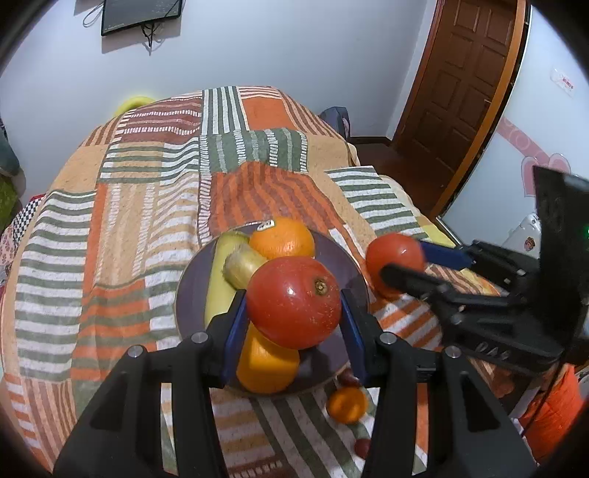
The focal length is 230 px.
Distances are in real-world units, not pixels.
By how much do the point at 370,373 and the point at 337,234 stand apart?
0.234 metres

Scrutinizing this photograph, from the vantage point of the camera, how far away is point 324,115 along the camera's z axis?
52.96 inches

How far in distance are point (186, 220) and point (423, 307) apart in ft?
1.025

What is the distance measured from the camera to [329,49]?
1084mm

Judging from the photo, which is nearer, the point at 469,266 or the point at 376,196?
the point at 469,266

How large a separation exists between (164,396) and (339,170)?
1.357 feet

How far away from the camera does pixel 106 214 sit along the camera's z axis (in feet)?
0.840

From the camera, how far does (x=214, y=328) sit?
82 mm

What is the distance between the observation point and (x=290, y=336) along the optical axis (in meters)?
0.091

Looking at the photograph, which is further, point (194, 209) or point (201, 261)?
point (194, 209)

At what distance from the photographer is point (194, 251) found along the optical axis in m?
0.243

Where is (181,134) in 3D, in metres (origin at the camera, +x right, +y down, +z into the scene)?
(-0.237, -0.214, 0.392)

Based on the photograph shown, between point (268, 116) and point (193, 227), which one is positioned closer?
point (193, 227)

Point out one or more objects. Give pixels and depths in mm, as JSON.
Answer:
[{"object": "shorter yellow fruit", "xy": [244, 266], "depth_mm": 176}]

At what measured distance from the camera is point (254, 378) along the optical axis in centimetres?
13.1

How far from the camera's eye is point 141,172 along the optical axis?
31.7 cm

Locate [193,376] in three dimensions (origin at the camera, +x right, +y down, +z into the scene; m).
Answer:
(-0.031, 0.042, 0.054)

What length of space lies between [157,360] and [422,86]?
7.456 feet
